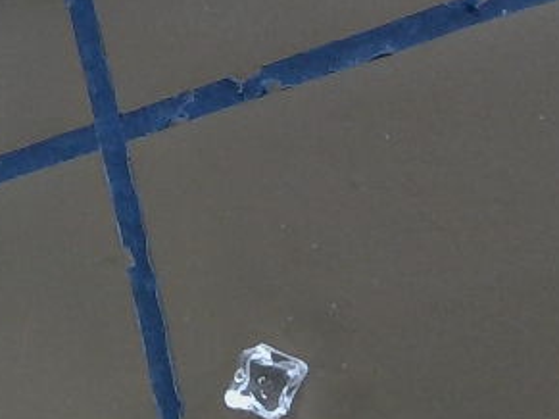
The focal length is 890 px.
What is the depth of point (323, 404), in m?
0.284
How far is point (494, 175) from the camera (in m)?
0.272
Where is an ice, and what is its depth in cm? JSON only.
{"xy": [267, 379], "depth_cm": 28.7}
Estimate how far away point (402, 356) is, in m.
0.277
